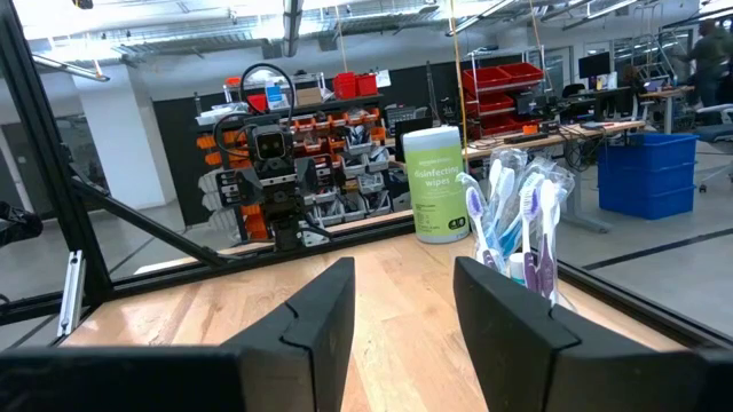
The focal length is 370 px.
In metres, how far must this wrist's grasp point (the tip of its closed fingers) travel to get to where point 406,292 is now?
0.451

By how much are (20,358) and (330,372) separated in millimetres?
48

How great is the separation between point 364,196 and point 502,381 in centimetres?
240.7

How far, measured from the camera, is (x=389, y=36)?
5.204 meters

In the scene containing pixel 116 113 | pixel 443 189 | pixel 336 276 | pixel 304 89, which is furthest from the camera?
pixel 116 113

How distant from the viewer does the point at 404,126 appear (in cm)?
245.1

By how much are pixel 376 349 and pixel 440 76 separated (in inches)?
205.17

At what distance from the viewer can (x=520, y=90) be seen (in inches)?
195.52

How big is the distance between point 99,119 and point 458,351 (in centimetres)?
604.5

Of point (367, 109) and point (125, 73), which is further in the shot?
point (125, 73)

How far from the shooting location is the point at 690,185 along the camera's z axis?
9.416 feet

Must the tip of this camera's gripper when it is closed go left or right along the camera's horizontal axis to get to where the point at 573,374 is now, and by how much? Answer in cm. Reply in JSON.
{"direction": "right", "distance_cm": 2.0}

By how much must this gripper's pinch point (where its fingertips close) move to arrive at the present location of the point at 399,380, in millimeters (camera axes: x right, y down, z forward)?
(21, 155, 262)

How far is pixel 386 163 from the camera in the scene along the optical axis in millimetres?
2403

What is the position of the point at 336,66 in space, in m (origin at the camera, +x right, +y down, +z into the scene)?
(-0.448, -1.982, 5.208)

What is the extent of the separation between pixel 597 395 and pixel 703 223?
11.467 feet

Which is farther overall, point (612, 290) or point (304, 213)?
point (304, 213)

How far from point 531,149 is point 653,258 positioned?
3.258 ft

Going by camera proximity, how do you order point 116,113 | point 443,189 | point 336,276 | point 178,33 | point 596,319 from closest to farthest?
1. point 336,276
2. point 596,319
3. point 443,189
4. point 178,33
5. point 116,113

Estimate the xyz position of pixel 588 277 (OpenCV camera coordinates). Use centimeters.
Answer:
(28.1, 8.9, 47.1)

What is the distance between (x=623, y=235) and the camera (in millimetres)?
2667

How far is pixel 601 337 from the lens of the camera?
0.061m

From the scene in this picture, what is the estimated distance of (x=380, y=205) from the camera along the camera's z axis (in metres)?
2.533

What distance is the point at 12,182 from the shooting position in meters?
4.501

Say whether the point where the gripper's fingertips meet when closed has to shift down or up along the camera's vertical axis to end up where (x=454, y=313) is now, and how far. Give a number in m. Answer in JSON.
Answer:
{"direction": "down", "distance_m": 0.116}

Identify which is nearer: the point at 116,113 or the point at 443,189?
the point at 443,189

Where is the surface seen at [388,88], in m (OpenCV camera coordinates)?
(0.288, -1.646, 5.121)
